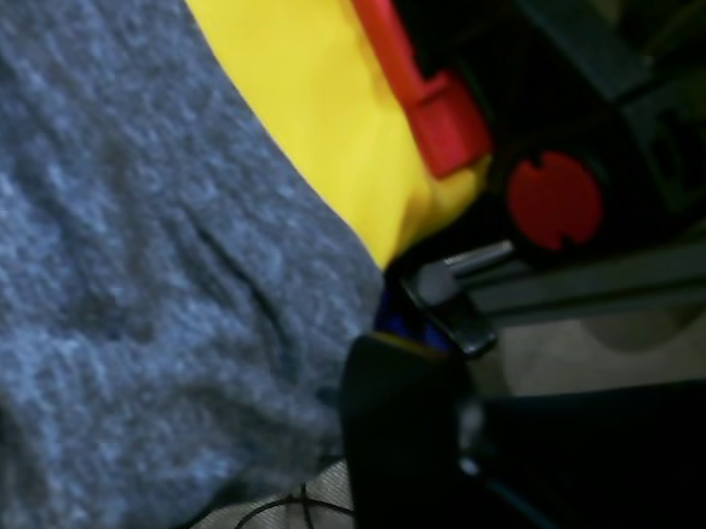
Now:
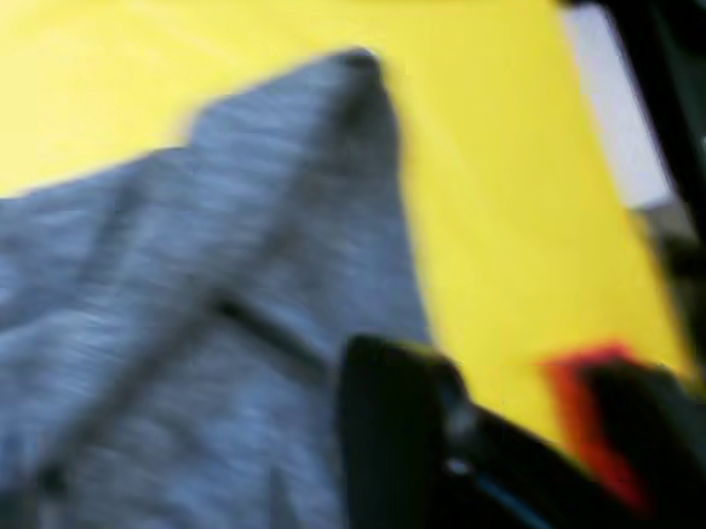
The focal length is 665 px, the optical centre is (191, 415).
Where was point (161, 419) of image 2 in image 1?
out of view
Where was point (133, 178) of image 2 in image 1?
out of view
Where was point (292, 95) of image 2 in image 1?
out of view
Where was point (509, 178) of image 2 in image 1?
out of view
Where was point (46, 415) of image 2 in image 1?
out of view
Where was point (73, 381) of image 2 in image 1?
out of view
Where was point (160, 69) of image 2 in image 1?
out of view
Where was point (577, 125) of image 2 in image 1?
out of view
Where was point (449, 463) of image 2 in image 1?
on the gripper
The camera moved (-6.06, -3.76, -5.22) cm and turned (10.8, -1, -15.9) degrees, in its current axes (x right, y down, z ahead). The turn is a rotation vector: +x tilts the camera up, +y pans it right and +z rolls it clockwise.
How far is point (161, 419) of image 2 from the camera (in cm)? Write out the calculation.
In image 1: out of view, so can't triangulate
Estimated depth: about 18.2 cm
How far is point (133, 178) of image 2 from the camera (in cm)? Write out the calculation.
In image 1: out of view, so can't triangulate
Estimated depth: about 18.0 cm
